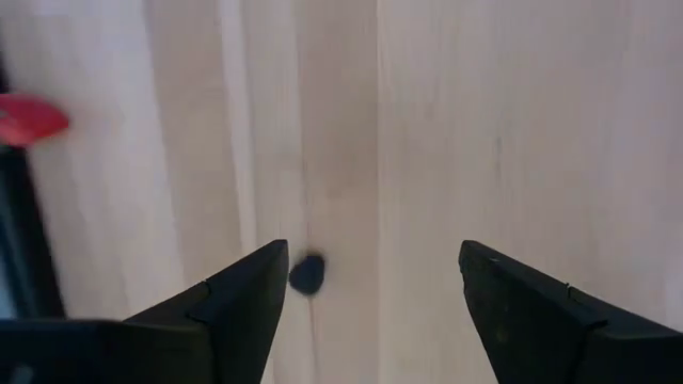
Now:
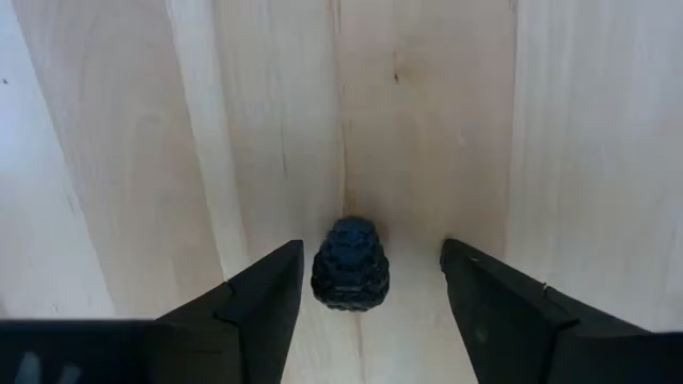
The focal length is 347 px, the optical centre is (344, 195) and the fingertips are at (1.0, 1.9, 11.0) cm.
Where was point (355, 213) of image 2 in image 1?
[314, 254]
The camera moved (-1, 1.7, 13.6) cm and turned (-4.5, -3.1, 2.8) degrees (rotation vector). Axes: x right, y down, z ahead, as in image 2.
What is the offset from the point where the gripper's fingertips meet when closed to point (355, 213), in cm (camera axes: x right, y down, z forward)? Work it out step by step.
In image 1: (314, 254)
Lens distortion: small
Corrected for the turn = (314, 254) rotated by (4.5, 3.1, -2.8) degrees = (335, 227)
Disparity in x = 335 − 355 = -20 px
Pixels from centre = 335 − 344 = -9 px
Depth = (focal length × move right − pixels from centre × move ahead) / disparity = (347 × (-1) − (-9) × 13.6) / (-20) = (-347 − (-122.4)) / (-20) = -224.6 / (-20) = 11.2 cm
Right of the camera = (x − centre x) × depth / focal length = (355 − 344) × 11.2 / 347 = 0.4 cm
Down from the camera = (y − centre y) × depth / focal length = (213 − 195) × 11.2 / 347 = 0.6 cm
Offset = (right, down, depth) − fingertips = (0.4, 0.6, 11.2) − (1.0, 1.9, 11.0) = (-0.6, -1.3, 0.2) cm
If I closed now, would that point be between the fingertips? maybe
